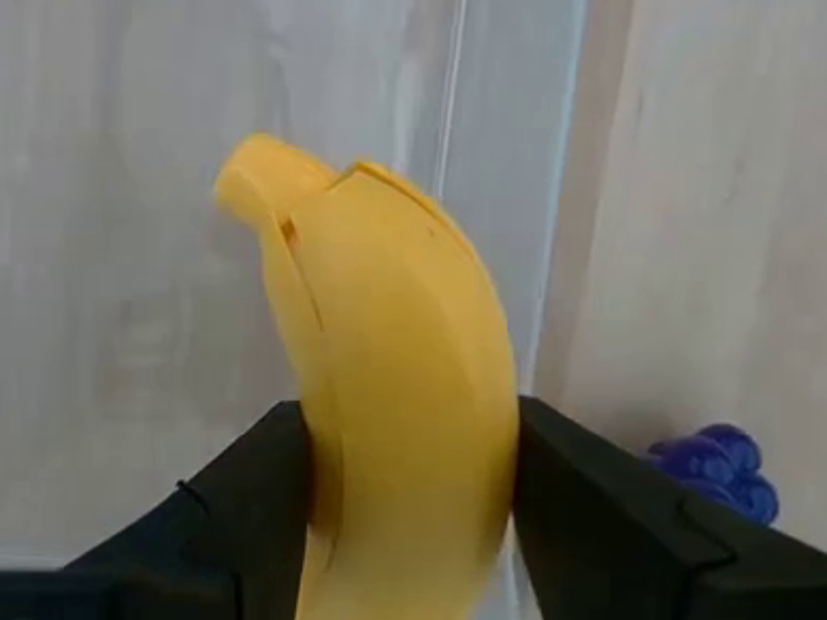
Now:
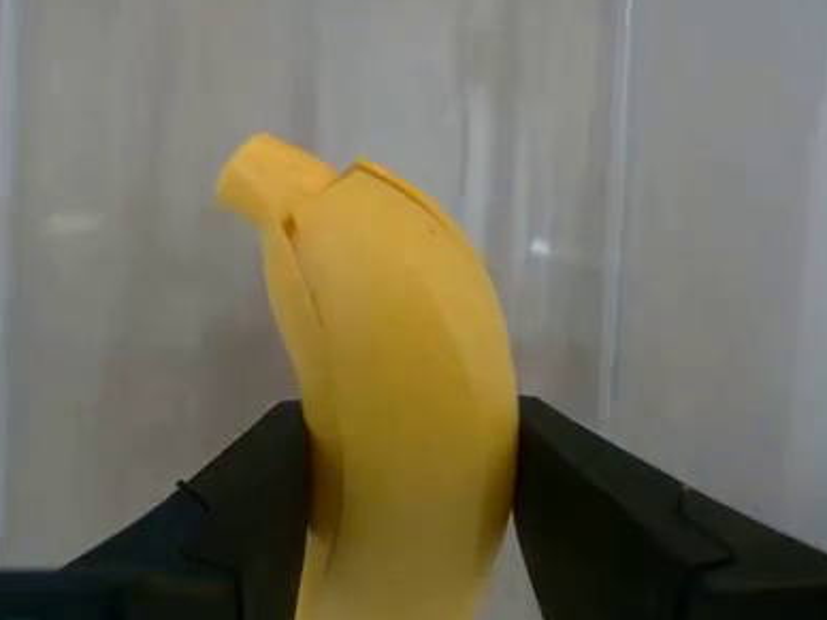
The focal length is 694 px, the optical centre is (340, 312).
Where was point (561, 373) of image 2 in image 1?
hidden
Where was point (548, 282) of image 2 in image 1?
hidden
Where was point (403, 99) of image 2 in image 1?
[270, 57]
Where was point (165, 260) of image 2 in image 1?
[62, 180]
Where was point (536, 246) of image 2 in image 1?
hidden
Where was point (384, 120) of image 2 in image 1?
[253, 74]
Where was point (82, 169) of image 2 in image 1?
out of view
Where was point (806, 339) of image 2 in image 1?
[591, 280]
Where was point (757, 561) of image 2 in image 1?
on the gripper
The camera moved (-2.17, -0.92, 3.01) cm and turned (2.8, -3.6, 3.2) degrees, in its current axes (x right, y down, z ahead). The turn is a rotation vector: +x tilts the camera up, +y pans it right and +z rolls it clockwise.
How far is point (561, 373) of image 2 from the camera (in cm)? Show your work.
Same point in image 1: hidden, so can't triangulate
Estimated depth: about 13.9 cm
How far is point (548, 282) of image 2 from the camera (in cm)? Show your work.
Same point in image 1: hidden, so can't triangulate
Estimated depth: about 13.8 cm
